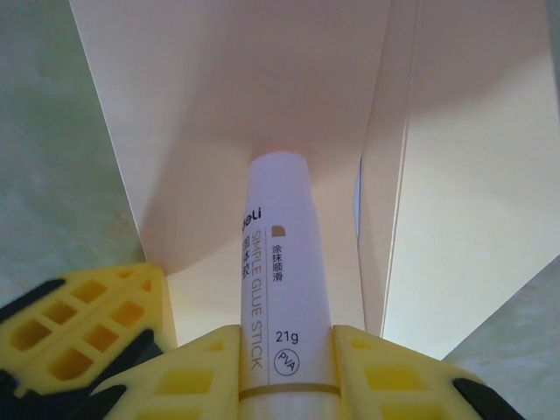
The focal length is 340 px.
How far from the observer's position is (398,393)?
0.197 feet

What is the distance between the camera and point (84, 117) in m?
0.123

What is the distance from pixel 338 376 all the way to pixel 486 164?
10.3cm

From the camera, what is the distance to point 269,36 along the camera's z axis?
0.111 metres

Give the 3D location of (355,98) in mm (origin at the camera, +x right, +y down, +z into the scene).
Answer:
(26, -40, 121)

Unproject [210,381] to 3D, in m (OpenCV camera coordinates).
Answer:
(-0.014, 0.034, 0.067)

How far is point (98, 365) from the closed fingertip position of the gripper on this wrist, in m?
0.063

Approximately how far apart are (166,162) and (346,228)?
0.078m

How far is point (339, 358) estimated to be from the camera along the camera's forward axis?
3.04 inches

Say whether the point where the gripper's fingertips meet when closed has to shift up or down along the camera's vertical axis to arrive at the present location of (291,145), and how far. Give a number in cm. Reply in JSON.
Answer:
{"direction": "up", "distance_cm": 6.1}

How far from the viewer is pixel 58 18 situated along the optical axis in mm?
109

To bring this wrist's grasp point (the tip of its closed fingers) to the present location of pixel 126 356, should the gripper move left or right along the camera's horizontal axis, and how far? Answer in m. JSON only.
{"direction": "left", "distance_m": 0.054}

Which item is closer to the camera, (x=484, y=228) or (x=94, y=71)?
(x=94, y=71)

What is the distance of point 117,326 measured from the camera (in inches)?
4.75

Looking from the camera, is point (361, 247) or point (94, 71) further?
point (361, 247)

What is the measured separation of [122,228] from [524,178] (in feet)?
0.551

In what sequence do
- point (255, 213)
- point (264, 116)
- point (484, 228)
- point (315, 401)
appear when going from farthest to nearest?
point (484, 228) > point (264, 116) > point (255, 213) > point (315, 401)

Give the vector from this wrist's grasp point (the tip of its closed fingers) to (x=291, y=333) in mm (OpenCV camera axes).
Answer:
(0, -9, -16)

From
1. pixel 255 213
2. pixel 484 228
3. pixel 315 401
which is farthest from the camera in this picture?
pixel 484 228

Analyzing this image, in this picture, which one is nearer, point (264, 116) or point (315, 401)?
point (315, 401)

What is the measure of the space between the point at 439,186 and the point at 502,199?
0.094 feet

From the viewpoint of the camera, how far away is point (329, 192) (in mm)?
137

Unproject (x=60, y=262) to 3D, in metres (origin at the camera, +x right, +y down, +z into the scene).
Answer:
(-0.101, 0.024, 0.154)

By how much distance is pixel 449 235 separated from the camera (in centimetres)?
14.9

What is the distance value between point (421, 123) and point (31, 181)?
0.504 ft

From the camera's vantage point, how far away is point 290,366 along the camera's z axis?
0.236 feet

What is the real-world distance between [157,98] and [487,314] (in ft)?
0.597
